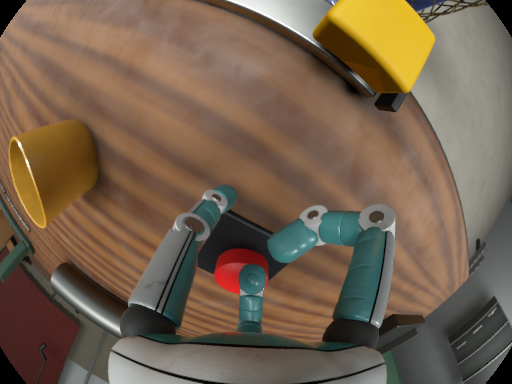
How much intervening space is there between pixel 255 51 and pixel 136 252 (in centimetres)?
28.3

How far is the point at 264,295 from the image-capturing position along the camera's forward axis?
0.244 meters

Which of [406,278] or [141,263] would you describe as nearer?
[141,263]

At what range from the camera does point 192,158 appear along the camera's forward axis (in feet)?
0.494

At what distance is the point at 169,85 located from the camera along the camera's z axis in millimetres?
121

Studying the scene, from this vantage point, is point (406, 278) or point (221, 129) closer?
point (221, 129)

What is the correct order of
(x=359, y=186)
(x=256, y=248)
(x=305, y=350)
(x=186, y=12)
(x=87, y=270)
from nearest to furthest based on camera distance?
(x=305, y=350) → (x=186, y=12) → (x=359, y=186) → (x=256, y=248) → (x=87, y=270)

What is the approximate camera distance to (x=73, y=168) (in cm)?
11.0

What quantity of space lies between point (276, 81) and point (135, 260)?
29.7 centimetres

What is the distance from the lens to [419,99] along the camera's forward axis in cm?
77.1

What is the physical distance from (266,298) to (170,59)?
322 millimetres

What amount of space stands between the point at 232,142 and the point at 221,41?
8.7cm

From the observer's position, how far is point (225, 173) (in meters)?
0.157

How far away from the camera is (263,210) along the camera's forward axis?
0.173 m

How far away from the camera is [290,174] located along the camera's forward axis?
0.156 meters

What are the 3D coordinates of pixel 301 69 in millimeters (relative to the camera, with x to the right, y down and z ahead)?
(35, -96, 115)

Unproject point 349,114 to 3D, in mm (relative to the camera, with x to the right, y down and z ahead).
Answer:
(79, -66, 129)

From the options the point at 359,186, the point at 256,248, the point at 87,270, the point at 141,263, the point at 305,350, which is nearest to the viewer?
the point at 305,350

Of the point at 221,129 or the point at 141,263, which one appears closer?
the point at 221,129

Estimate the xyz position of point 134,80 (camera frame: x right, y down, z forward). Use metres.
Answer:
(-0.111, -0.102, 0.116)

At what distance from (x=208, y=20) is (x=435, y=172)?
0.293 metres

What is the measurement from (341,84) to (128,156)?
20.9 centimetres

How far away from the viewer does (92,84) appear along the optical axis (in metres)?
0.110
